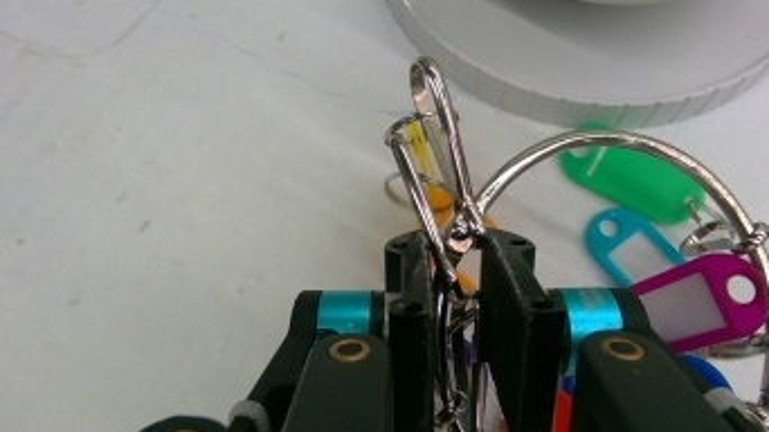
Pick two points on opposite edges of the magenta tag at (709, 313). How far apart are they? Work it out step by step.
True size: about 1.6 cm
Edges: (687, 261), (722, 343)
Size in the image = sqrt((722 - 687)^2 + (343 - 261)^2) = 89 px
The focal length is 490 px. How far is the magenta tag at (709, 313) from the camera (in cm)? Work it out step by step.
Distance = focal length * true size / size in the image = 490 * 1.6 / 89 = 8.8 cm
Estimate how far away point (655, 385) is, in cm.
6.3
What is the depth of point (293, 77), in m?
0.18
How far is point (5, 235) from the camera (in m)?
0.17
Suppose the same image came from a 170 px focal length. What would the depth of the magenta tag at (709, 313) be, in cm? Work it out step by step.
Distance = focal length * true size / size in the image = 170 * 1.6 / 89 = 3.1 cm
